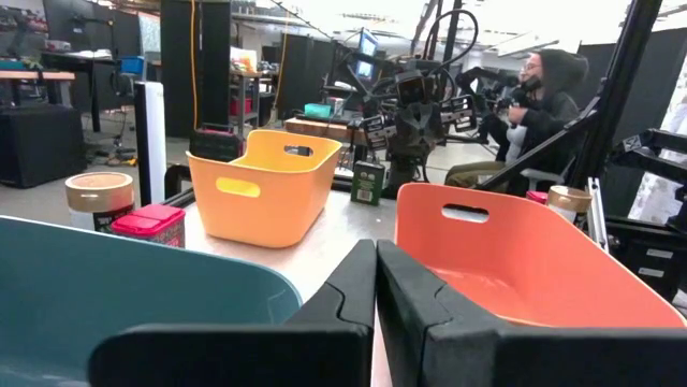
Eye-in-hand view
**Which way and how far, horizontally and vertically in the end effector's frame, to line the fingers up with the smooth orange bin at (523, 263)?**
Right by 21.2 centimetres and down by 17.3 centimetres

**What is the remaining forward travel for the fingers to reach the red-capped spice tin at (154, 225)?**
~22.0 centimetres

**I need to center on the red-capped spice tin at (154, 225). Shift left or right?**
Left

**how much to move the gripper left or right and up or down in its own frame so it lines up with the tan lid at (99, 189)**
Left by 25.5 centimetres and down by 5.4 centimetres

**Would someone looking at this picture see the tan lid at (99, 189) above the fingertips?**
Yes

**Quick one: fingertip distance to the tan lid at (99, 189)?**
~34.4 centimetres

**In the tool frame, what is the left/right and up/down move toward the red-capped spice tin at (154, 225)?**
Left by 20.4 centimetres and down by 9.0 centimetres

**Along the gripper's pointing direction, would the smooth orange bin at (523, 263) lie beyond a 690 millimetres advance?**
No

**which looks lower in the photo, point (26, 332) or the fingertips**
Point (26, 332)

